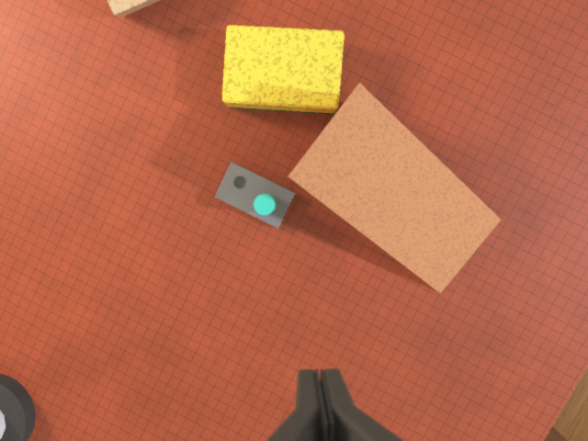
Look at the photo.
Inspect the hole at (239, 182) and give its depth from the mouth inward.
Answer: 0.6 cm
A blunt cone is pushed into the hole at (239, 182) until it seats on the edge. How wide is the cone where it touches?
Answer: 1.3 cm
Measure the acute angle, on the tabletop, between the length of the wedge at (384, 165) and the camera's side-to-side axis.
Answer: 38°
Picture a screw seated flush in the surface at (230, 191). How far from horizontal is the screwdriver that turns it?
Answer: 89°
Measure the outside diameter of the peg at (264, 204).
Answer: 1.9 cm
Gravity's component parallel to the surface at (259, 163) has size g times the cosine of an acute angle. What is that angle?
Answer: 90°
